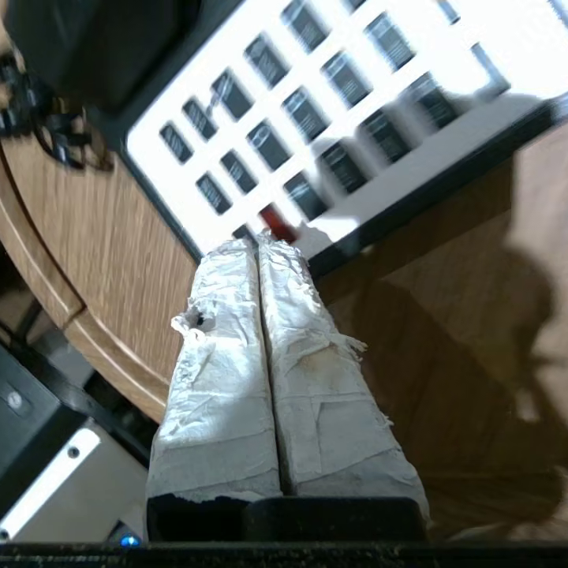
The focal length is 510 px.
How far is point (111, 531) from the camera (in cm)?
38.6
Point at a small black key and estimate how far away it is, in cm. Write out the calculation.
Pixel: (262, 139)
Edges: (254, 127), (283, 163)
Size in pixels = √((283 - 254)² + (163 - 127)²) = 46 px
Actual size ≈ 1.5 cm
Depth = focal length · actual size / size in pixels = 510 · 1.5 / 46 = 16.6 cm
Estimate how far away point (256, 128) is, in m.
0.163
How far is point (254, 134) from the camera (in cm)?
16.4
